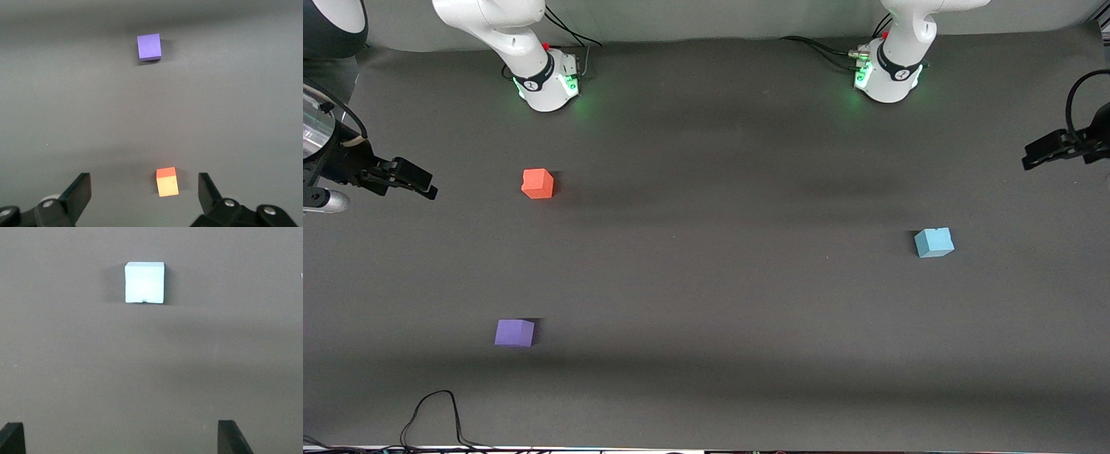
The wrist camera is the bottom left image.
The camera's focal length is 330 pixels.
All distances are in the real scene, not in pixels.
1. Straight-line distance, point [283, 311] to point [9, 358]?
20.3 inches
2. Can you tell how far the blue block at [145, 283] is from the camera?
20.3 inches
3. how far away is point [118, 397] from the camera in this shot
25.7 inches
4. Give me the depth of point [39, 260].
22.4 inches
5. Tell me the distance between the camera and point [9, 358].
24.9 inches
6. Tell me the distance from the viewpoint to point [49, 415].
26.4 inches
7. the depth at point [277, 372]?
24.7 inches
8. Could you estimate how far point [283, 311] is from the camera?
23.2 inches
